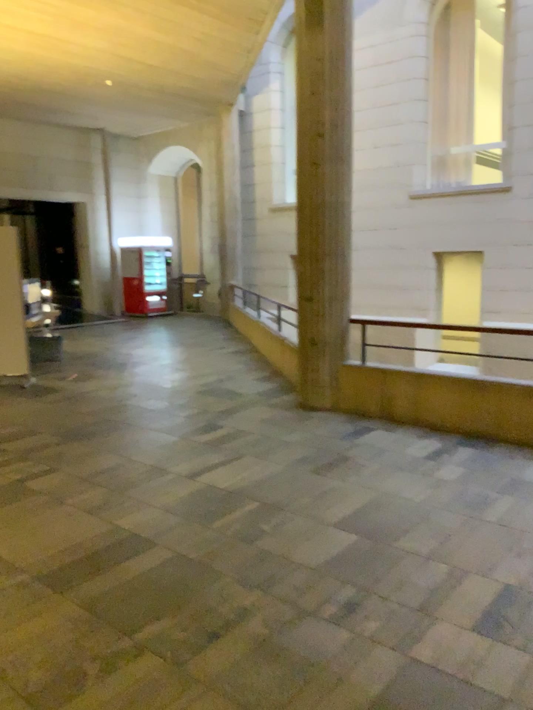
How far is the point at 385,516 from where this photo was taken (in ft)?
11.5

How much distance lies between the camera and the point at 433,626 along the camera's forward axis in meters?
2.46

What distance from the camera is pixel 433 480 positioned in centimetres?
403

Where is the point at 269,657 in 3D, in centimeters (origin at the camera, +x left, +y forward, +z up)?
(-2, 231, -120)

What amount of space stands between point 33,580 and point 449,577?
2.00 meters

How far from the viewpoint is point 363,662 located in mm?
2254

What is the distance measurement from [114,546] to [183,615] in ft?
2.56

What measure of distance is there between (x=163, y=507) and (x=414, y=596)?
1639 mm

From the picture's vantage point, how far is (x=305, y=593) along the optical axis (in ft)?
8.95

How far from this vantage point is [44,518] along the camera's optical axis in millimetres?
3541

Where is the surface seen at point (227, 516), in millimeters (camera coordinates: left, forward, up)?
(226, 3557, -1011)

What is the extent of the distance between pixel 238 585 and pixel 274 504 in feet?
3.02

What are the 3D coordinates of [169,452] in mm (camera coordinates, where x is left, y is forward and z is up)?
(754, 4668, -825)

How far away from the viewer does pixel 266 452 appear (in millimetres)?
4664

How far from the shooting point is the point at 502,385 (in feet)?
16.0

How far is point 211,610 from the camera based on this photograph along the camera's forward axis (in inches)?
103
